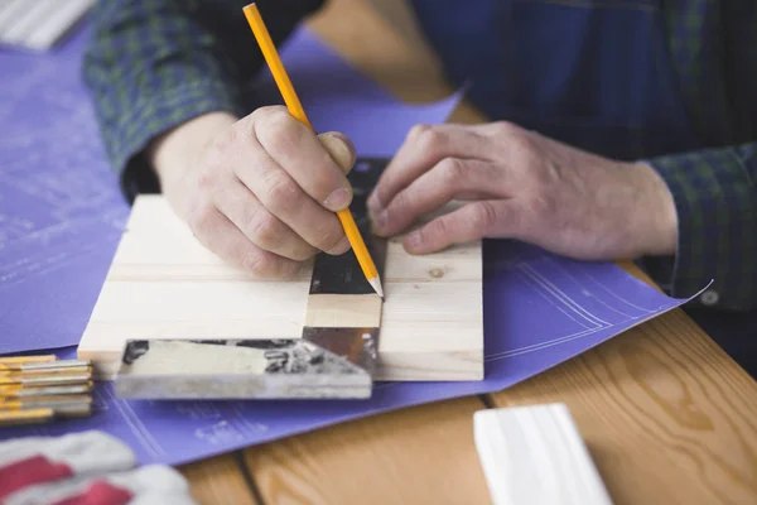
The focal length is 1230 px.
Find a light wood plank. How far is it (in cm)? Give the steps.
Position in the image: (256, 308)
Edges: (105, 285), (480, 320)
Span in pixels = sqrt((480 - 105)^2 + (320 - 285)^2) = 377 px
Actual span: about 22.0 cm
Distance from the camera = focal length * actual span / span in pixels = 1230 * 22.0 / 377 = 71.8 cm
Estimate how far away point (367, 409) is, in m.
0.67
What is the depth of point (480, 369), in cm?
68.8
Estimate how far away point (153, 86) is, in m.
0.90
